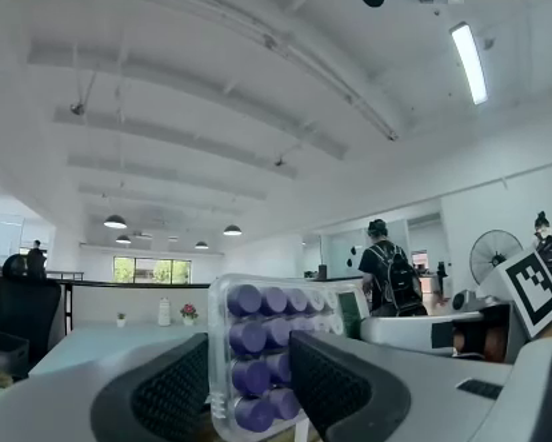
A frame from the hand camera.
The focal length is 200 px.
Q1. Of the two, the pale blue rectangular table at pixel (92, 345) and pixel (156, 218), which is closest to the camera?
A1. The pale blue rectangular table at pixel (92, 345)

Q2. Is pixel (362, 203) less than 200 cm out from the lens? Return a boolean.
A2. False

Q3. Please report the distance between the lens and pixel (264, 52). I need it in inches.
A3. 83.4 in

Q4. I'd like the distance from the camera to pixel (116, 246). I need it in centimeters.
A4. 508.4 cm

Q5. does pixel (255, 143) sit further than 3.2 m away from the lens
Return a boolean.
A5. True

